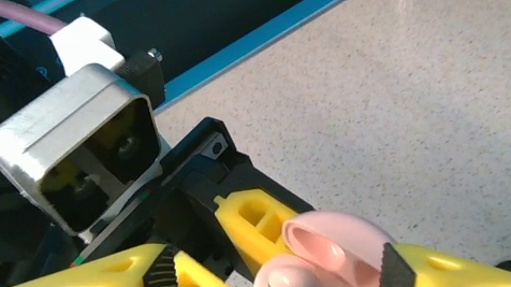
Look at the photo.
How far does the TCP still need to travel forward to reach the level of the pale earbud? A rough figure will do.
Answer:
Roughly 1 inch
